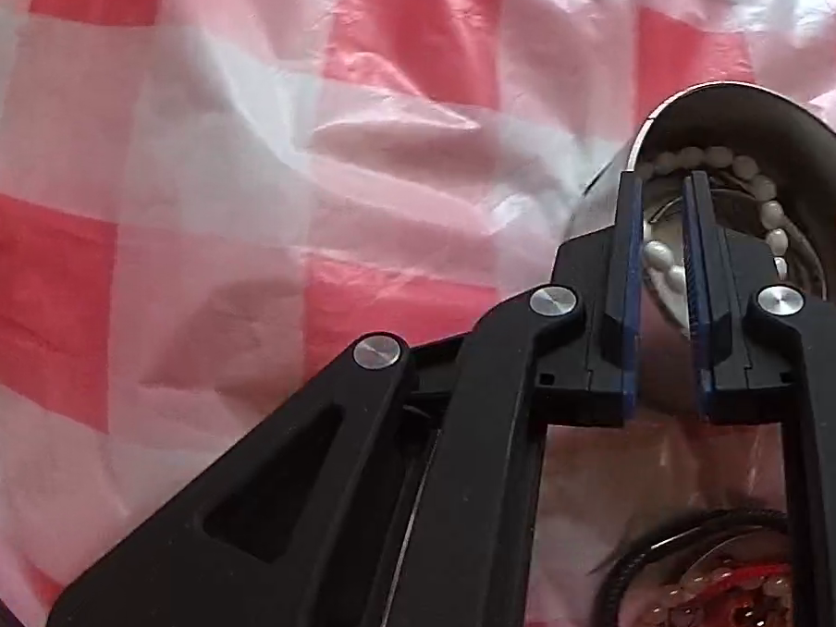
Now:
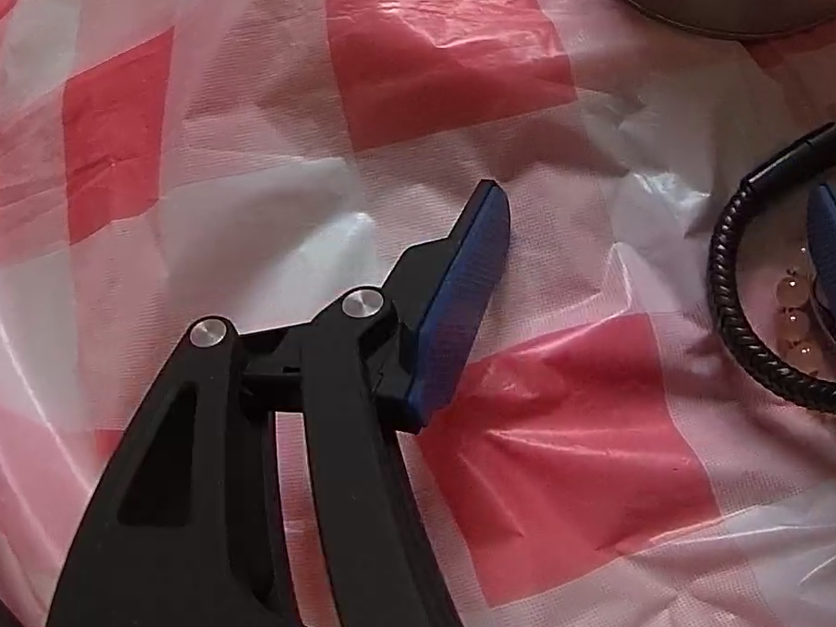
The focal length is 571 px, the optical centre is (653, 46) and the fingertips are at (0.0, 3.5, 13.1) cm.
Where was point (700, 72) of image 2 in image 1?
[637, 445]
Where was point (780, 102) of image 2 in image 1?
[693, 476]
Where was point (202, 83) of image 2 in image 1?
[161, 353]
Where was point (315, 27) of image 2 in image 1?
[291, 347]
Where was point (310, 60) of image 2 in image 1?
[282, 377]
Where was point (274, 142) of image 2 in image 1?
[234, 431]
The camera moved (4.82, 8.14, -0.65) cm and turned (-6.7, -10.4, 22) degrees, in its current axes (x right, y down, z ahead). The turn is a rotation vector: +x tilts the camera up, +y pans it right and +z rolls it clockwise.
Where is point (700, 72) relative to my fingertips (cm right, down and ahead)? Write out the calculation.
Same point in image 1: (637, 445)
Lens distortion: too large to triangulate
Estimated depth ≈ 14.8 cm
Right of the camera = (x - centre x) · depth / focal length = (700 - 653) · 14.8 / 571 = 1.2 cm
Down from the camera = (y - centre y) · depth / focal length = (72 - 46) · 14.8 / 571 = 0.7 cm
From the fingertips = (right, down, depth) - fingertips = (1.2, 0.7, 14.8) - (0.0, 3.5, 13.1) = (1.2, -2.8, 1.7) cm
Between the fingers? no
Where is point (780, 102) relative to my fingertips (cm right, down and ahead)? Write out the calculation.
Same point in image 1: (693, 476)
Lens distortion: too large to triangulate
Estimated depth ≈ 14.8 cm
Right of the camera = (x - centre x) · depth / focal length = (780 - 653) · 14.8 / 571 = 3.3 cm
Down from the camera = (y - centre y) · depth / focal length = (102 - 46) · 14.8 / 571 = 1.5 cm
From the fingertips = (right, down, depth) - fingertips = (3.3, 1.5, 14.8) - (0.0, 3.5, 13.1) = (3.3, -2.0, 1.7) cm
Between the fingers? no
